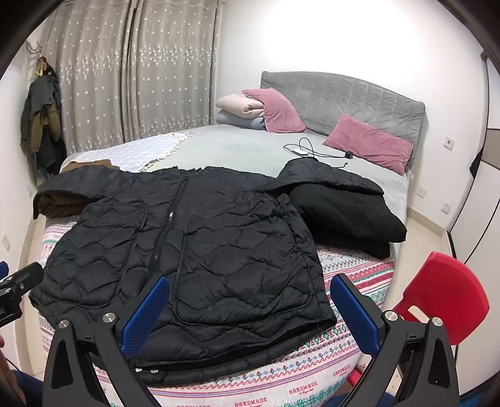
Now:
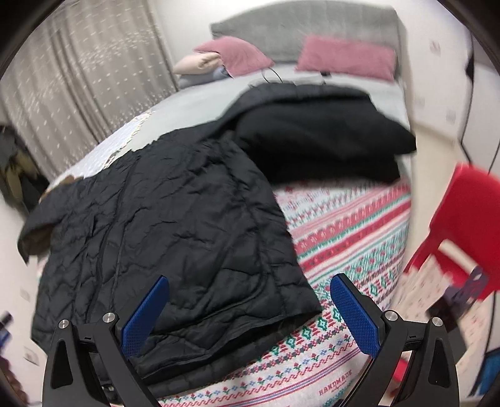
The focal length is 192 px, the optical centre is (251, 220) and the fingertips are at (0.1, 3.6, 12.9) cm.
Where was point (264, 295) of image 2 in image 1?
[311, 305]
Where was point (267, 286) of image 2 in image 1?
[313, 301]
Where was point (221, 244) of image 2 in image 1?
[288, 272]
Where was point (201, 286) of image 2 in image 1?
[272, 294]
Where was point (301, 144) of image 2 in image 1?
[335, 221]
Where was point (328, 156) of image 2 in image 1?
[349, 233]
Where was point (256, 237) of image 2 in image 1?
[307, 273]
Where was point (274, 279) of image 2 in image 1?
[316, 298]
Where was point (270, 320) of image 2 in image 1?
[313, 320]
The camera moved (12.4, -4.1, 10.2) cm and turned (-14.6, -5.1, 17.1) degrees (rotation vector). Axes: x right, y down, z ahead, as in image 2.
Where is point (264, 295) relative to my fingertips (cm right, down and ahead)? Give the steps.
Same point in image 1: (311, 305)
Lens distortion: too large to triangulate
Estimated depth ≈ 16.3 cm
Right of the camera ≈ 1.2 cm
Down from the camera ≈ 6.8 cm
Offset = (right, down, depth) − fingertips = (1.2, 6.8, 16.3) − (0.1, 3.6, 12.9) = (1.1, 3.2, 3.4) cm
Between the fingers? no
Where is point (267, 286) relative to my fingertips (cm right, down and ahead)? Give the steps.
Same point in image 1: (313, 301)
Lens distortion: too large to triangulate
Estimated depth ≈ 16.8 cm
Right of the camera ≈ 1.5 cm
Down from the camera ≈ 6.1 cm
Offset = (right, down, depth) − fingertips = (1.5, 6.1, 16.8) − (0.1, 3.6, 12.9) = (1.4, 2.5, 3.9) cm
Between the fingers? no
